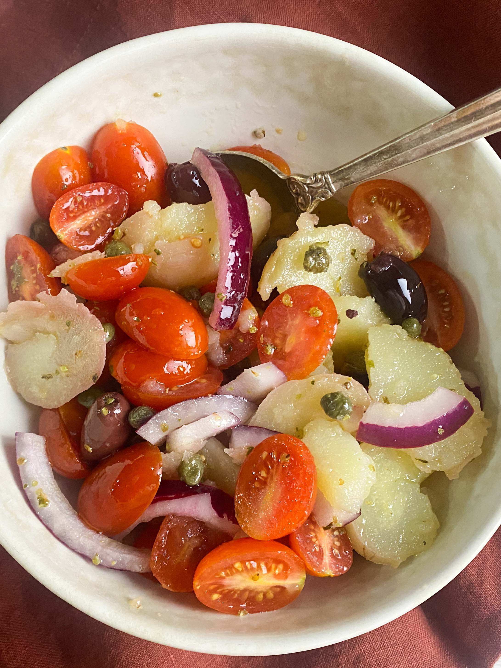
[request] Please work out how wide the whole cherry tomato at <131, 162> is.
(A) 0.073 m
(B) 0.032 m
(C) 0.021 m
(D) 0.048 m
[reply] (C) 0.021 m
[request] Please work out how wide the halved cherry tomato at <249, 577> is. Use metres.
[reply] 0.019 m
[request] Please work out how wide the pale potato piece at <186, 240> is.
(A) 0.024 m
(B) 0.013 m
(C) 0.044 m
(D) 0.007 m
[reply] (A) 0.024 m
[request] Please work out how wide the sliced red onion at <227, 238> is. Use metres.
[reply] 0.009 m
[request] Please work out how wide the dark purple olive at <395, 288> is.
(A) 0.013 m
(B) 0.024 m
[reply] (A) 0.013 m
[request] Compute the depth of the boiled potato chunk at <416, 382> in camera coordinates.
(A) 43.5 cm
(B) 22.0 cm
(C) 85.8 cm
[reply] (B) 22.0 cm
